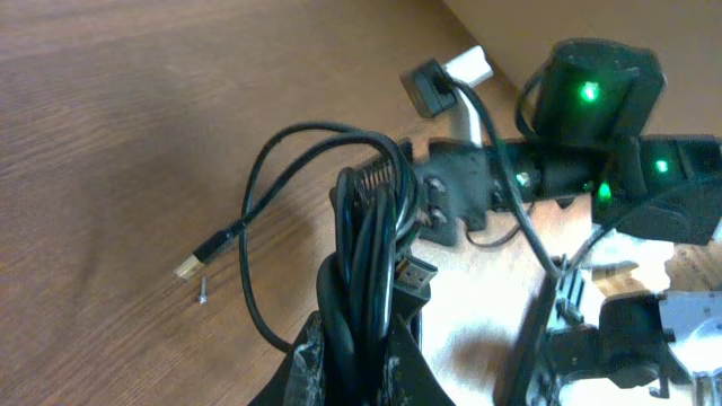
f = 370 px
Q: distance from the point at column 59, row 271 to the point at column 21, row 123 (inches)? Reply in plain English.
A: Straight-line distance, the point at column 59, row 271 to the point at column 21, row 123: 5.2 in.
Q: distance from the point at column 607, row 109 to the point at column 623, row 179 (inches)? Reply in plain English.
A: Straight-line distance, the point at column 607, row 109 to the point at column 623, row 179: 2.1 in.
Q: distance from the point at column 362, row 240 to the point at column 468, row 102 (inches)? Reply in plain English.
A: Straight-line distance, the point at column 362, row 240 to the point at column 468, row 102: 8.6 in.
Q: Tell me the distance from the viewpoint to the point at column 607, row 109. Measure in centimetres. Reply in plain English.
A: The distance from the camera to the point at column 607, row 109 is 24.5 cm.
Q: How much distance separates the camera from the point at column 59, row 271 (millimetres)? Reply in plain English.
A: The z-distance from the camera to the point at column 59, row 271 is 271 mm.
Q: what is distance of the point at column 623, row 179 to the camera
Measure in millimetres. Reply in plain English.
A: Seen from the camera, the point at column 623, row 179 lies at a depth of 262 mm.
